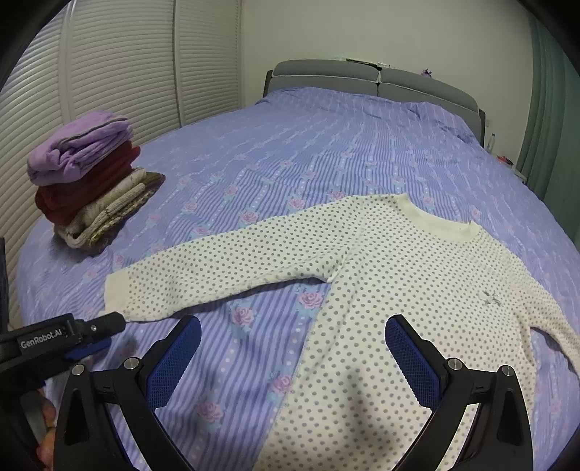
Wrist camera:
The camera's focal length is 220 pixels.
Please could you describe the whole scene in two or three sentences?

A bed with a purple flowered cover and a grey headboard fills most of the view, and a cream top with small dots lies spread out on it. A stack of folded fabric items in purple, dark red and beige tones sits on the left side of the bed. Black gripper parts with blue pads reach in from the bottom, and a green curtain hangs at the right.

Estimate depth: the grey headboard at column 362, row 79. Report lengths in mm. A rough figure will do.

I'd estimate 1265 mm.

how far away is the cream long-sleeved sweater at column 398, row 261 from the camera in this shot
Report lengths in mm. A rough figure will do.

I'd say 212 mm.

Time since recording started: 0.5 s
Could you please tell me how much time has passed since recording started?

0.5 seconds have passed since recording started.

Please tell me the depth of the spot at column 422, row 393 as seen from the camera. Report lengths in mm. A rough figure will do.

The camera is 63 mm from the spot at column 422, row 393.

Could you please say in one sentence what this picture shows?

A cream dotted long-sleeved top is spread out on a bed, with a stack of folded fabric items to the left and black gripper parts in the foreground.

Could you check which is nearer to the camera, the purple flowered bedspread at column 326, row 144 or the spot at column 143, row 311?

The spot at column 143, row 311 is in front.

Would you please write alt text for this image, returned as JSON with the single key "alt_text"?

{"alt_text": "A cream dotted top laid out on a bed beside a pile of folded fabric, seen from behind black grippers"}

